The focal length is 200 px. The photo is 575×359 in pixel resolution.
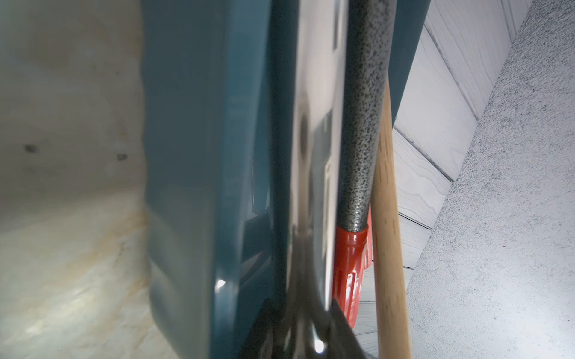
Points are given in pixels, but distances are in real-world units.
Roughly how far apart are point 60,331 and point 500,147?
626 mm

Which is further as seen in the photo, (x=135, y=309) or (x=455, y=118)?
(x=455, y=118)

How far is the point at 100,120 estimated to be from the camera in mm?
70

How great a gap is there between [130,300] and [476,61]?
58.1cm

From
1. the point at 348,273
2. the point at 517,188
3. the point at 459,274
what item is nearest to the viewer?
the point at 348,273

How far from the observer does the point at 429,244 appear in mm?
528

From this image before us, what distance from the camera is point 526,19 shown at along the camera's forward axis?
33.8cm

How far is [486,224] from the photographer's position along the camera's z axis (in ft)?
1.486

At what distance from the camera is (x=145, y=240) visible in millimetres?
96

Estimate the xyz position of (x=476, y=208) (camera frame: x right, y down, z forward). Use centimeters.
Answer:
(41.5, 4.2, 45.6)

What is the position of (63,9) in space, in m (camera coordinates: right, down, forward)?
(-0.065, -0.047, 0.057)

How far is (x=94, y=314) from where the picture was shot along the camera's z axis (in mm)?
87

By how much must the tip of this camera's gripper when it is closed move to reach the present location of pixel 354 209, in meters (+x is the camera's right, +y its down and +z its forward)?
(0.041, -0.037, 0.041)

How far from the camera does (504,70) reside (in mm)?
376

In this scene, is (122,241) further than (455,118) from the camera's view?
No

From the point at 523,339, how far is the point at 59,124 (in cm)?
80.7

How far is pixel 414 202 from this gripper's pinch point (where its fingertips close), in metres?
0.518

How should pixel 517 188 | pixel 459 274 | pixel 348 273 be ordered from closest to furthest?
pixel 348 273, pixel 517 188, pixel 459 274

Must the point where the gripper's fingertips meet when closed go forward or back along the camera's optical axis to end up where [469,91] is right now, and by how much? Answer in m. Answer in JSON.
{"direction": "forward", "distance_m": 0.305}

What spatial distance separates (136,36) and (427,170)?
0.554 metres

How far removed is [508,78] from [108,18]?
576 millimetres

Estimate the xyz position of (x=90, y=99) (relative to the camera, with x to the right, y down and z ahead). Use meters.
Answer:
(-0.067, -0.028, 0.066)

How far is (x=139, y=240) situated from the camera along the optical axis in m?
0.093

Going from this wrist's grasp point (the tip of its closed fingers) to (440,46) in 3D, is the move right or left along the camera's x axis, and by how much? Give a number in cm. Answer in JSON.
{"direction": "right", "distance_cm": 28.4}

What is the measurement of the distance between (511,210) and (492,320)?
0.269 meters

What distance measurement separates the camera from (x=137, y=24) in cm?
7.1

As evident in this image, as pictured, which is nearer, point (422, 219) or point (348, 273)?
point (348, 273)
